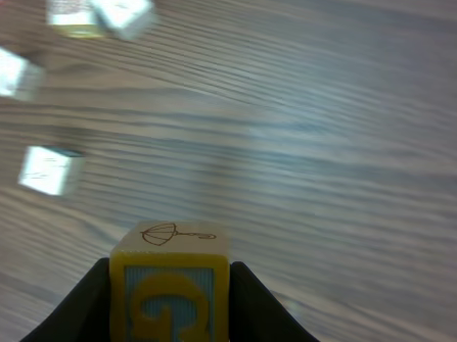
If I tell you to grab whichever is farther left in the image, which do you take, the yellow cube at (169, 261) or the pale cube at (51, 172)?
(1) the pale cube
(2) the yellow cube

1

If something struck the pale cube at (51, 172) on its left as seen in the photo, would the pale cube at (51, 172) move toward the edge or the middle of the frame?
(1) the middle
(2) the edge

1

